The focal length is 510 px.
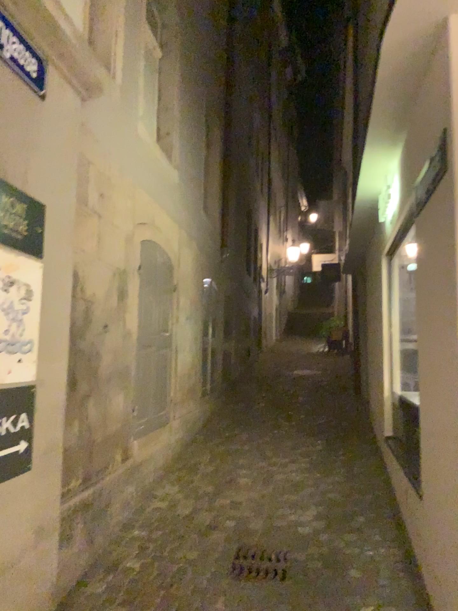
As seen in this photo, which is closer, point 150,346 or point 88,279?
point 88,279

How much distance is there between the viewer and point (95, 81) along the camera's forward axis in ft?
10.1

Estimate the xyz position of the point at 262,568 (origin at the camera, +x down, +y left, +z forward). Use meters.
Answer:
(1.74, -0.22, 3.31)

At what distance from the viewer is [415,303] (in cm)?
293

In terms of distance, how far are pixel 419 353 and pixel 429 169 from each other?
983 mm

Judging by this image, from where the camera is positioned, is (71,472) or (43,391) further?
(71,472)

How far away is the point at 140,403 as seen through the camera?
461cm

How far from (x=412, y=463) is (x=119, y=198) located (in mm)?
2923

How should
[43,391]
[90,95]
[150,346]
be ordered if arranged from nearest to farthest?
[43,391]
[90,95]
[150,346]

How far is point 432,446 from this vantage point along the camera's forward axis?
2.65 m

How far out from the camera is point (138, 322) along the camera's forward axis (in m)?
4.43

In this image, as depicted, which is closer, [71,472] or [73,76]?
[73,76]

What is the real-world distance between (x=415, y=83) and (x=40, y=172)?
2.03 metres

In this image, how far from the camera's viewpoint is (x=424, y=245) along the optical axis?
108 inches

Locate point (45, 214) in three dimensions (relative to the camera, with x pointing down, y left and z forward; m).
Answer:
(-0.43, 0.93, 2.59)

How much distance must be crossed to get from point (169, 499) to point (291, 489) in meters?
1.10

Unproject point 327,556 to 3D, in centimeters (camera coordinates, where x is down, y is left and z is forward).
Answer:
(172, -66, 342)

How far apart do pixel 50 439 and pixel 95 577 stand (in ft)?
3.55

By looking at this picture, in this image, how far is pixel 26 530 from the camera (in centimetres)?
245

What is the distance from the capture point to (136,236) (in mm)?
4363

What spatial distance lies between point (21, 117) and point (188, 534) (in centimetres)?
297

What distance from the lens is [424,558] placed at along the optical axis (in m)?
2.73

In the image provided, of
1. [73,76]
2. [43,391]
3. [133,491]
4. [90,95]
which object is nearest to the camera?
[43,391]
